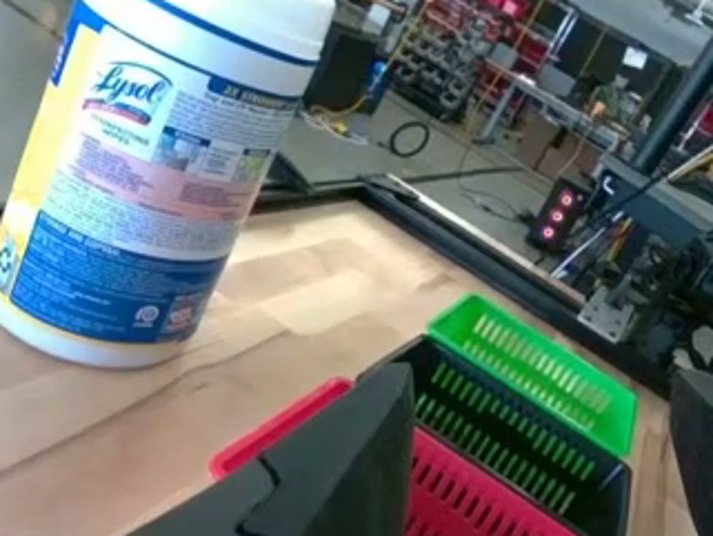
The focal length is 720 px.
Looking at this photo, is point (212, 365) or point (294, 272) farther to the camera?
point (294, 272)

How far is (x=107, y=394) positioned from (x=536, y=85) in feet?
14.27

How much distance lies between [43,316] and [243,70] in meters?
0.14

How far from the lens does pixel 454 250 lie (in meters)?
0.69

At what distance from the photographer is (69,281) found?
0.33 m

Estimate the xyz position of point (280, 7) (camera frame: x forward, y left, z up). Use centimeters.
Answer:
(30.3, 3.0, 10.6)

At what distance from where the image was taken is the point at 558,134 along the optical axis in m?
4.32

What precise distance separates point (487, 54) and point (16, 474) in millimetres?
4430

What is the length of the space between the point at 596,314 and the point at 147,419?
1.561 feet

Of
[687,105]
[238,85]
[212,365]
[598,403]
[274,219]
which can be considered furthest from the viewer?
[687,105]

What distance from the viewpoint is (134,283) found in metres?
0.34

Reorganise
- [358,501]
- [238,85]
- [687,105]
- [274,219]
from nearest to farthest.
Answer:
[358,501]
[238,85]
[274,219]
[687,105]

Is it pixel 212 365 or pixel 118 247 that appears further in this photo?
pixel 212 365

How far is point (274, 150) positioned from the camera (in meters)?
0.34

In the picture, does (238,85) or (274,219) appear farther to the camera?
(274,219)

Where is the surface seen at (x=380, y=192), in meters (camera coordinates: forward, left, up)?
(0.724, -0.027, 0.075)

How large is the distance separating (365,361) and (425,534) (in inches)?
5.61

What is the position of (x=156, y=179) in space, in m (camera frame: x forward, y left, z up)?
(0.316, 0.081, 0.037)

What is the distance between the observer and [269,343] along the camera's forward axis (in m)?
0.42

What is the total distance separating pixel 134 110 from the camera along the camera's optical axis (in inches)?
12.02

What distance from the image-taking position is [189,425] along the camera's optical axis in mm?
333

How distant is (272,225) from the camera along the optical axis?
566mm

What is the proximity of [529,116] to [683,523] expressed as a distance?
4.18 meters
